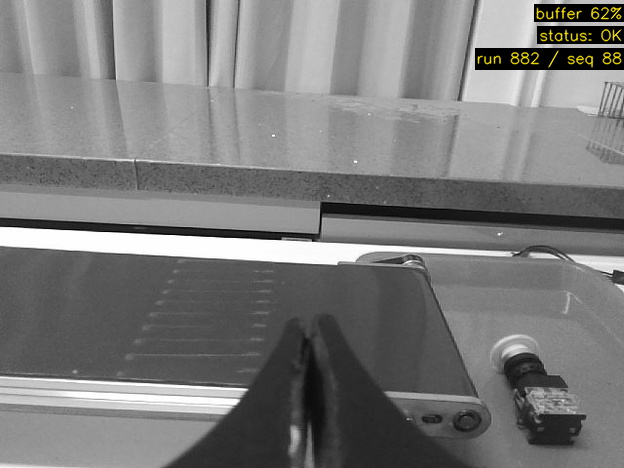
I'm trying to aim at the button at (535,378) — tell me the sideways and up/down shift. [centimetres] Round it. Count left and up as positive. -16, -16
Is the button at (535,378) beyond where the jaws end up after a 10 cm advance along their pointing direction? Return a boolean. True
